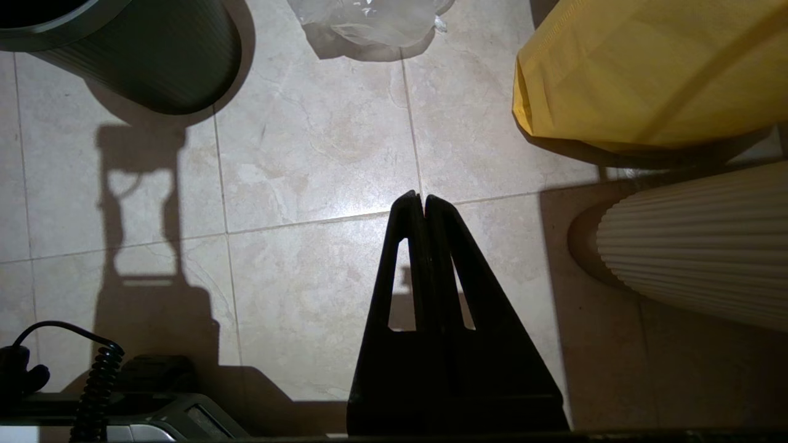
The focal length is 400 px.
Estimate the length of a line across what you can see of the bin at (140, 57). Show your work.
Real size ≈ 26.5 cm
Opposite edges: (37, 57), (241, 57)
Apparent size = 241 − 37 = 204 px
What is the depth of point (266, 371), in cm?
59.9
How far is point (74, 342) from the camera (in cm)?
60.6
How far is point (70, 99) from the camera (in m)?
0.631
